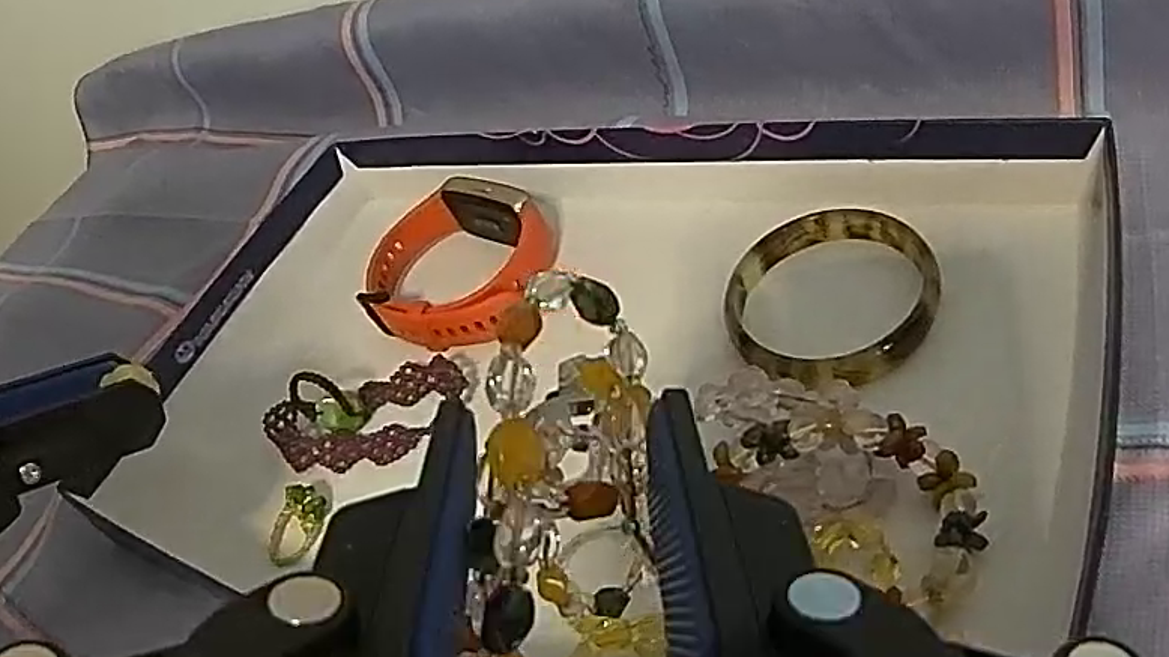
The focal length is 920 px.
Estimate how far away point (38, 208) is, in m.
0.921
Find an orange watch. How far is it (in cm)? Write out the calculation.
Pixel: (504, 215)
Edge pixels: (398, 338), (517, 189)
Size in the image = sqrt((517 - 398)^2 + (338 - 189)^2) = 191 px
True size ≈ 6.4 cm
Depth = focal length * true size / size in the image = 920 * 6.4 / 191 = 30.8 cm
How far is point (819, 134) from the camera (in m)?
0.270
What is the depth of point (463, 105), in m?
0.443
